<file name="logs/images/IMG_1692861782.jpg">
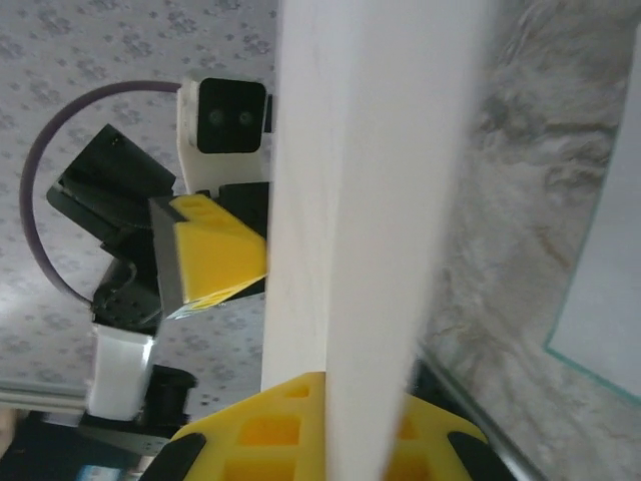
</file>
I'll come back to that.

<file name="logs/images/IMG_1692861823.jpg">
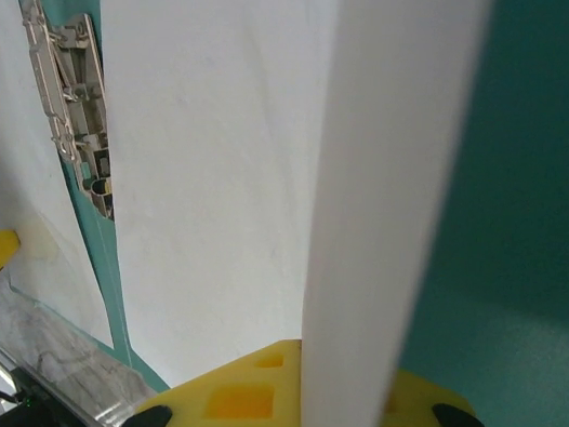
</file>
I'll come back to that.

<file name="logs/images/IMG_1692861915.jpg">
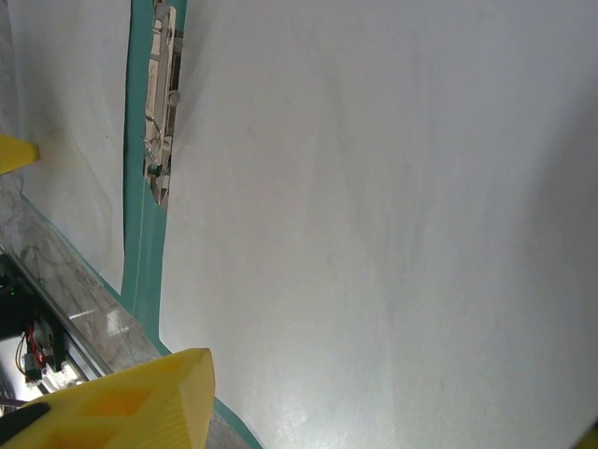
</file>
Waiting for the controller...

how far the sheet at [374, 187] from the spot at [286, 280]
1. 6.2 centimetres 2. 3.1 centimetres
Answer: 1
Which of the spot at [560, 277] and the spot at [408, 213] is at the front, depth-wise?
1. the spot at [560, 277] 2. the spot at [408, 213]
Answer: 1
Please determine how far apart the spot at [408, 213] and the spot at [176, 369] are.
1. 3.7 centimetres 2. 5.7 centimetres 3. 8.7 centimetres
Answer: 3
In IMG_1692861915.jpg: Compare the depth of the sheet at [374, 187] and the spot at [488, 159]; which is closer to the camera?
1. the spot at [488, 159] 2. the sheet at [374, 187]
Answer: 1
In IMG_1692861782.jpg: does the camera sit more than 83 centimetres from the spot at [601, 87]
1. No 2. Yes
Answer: 1
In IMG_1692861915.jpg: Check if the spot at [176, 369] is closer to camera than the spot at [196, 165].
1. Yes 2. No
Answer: 1
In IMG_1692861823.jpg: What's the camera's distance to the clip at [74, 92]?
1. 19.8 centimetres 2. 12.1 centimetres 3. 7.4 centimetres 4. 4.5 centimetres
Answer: 1
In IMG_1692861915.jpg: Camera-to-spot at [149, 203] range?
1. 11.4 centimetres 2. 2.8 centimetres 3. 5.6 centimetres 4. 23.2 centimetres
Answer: 4
